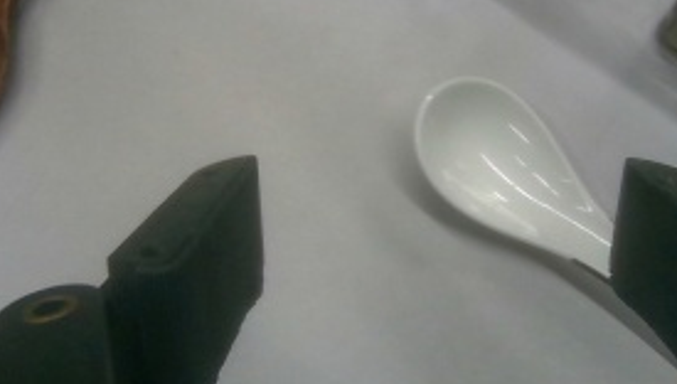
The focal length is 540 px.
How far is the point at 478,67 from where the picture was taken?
19.4 centimetres

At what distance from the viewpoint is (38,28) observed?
224mm

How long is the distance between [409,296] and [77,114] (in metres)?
0.141

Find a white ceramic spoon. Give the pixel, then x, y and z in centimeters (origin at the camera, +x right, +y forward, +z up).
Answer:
(496, 158), at (5.1, 16.8, 1.1)

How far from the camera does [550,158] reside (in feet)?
0.548

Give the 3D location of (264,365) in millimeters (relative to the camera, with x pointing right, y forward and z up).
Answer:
(-22, 175, -54)

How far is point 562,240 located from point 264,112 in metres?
0.113

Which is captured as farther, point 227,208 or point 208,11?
point 208,11

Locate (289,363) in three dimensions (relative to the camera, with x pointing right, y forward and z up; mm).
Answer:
(-15, 174, -53)

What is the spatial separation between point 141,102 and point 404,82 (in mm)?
100

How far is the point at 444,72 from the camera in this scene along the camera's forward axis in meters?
0.195

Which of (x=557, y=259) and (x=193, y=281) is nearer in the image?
(x=193, y=281)

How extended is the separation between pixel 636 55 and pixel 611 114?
27mm

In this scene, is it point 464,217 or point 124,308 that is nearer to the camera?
point 124,308

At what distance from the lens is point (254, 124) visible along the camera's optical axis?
0.199 metres

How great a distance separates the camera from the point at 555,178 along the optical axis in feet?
0.543

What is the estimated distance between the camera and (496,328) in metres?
0.168

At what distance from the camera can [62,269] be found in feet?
0.631
